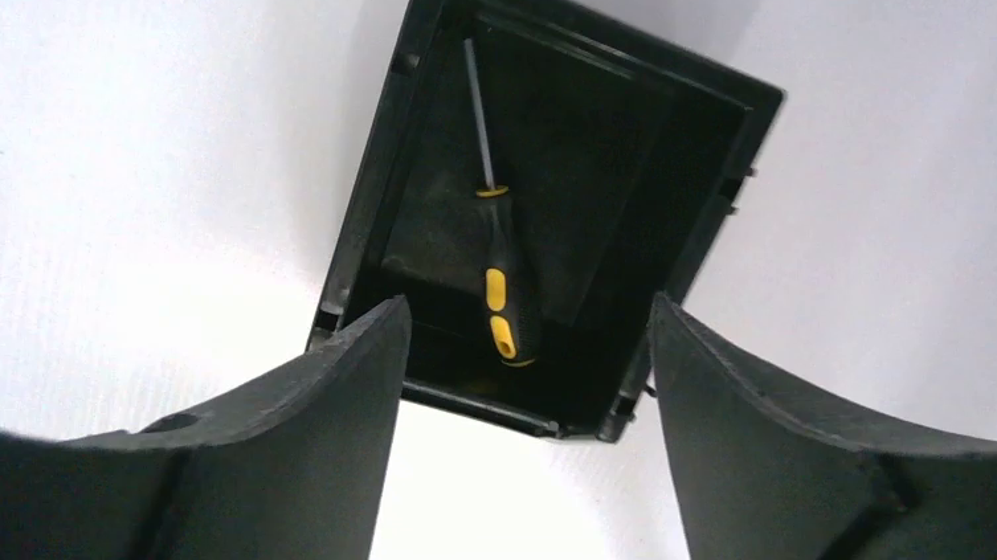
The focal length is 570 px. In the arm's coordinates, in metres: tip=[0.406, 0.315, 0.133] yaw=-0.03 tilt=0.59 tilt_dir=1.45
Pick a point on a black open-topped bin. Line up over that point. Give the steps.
Black open-topped bin: pixel (629, 123)
Where the gripper would land: (514, 206)
Offset right in the picture ≈ 0.051 m
Offset up in the picture ≈ 0.036 m
Picture right, in the arm's axes = (cos(yaw), sin(yaw)) = (cos(-0.03), sin(-0.03)) = (1.000, -0.030)
Picture up, in the arm's axes = (-sin(yaw), cos(yaw)) = (0.030, 1.000)
Move = offset right × picture right + offset up × picture up = 0.051 × (1.000, -0.030) + 0.036 × (0.030, 1.000) = (0.052, 0.034) m
Goal = tip + move = (0.406, 0.315) + (0.052, 0.034) = (0.458, 0.349) m
Length of the move = √(0.052² + 0.034²) = 0.062 m
Already lined up (within 0.02 m)? 0.062 ≥ 0.02, so no
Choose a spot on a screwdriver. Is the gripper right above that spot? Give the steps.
Screwdriver: pixel (507, 276)
Where the gripper would land: (514, 206)
Offset right in the picture ≈ -0.003 m
Offset up in the picture ≈ -0.028 m
Picture right, in the arm's axes = (cos(yaw), sin(yaw)) = (cos(-0.03), sin(-0.03)) = (1.000, -0.030)
Picture up, in the arm's axes = (-sin(yaw), cos(yaw)) = (0.030, 1.000)
Move = offset right × picture right + offset up × picture up = -0.003 × (1.000, -0.030) + (-0.028) × (0.030, 1.000) = (-0.004, -0.028) m
Goal = tip + move = (0.406, 0.315) + (-0.004, -0.028) = (0.402, 0.287) m
Length of the move = √((-0.004)² + (-0.028)²) = 0.028 m
Lined up (within 0.02 m)? 0.028 ≥ 0.02, so no
